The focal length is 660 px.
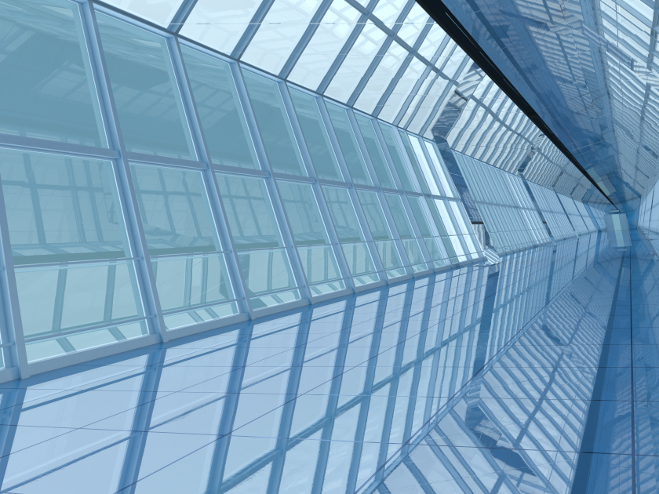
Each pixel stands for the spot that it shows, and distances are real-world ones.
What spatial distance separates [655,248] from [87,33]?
21.6 metres

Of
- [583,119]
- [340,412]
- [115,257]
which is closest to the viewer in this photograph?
[340,412]

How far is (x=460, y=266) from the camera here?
70.5ft

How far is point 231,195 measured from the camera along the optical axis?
1532 inches

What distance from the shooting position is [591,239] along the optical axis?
47.9 m

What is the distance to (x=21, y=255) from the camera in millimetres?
48328

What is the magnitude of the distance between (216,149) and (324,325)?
3303 centimetres

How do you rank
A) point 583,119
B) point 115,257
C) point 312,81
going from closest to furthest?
point 312,81
point 583,119
point 115,257

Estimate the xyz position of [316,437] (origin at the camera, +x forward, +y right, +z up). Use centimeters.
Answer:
(385, -7, -92)

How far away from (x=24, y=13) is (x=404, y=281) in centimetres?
4511

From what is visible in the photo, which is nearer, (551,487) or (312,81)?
(551,487)

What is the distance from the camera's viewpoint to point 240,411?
14.9ft

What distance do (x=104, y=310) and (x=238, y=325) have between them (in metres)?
38.1

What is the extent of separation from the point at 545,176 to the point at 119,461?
42073 mm

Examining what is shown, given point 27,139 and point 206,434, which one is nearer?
point 206,434

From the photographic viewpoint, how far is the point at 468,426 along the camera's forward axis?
3827 millimetres

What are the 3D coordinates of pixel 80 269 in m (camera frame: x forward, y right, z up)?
(46.24, -16.43, -1.33)

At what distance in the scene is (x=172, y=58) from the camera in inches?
415

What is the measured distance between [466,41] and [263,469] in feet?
25.1

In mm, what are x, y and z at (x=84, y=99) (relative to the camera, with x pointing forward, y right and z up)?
(46924, -17685, 10277)

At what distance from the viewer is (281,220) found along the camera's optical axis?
39.8 feet

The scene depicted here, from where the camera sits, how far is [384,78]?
12.6 meters

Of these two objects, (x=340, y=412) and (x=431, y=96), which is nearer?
(x=340, y=412)
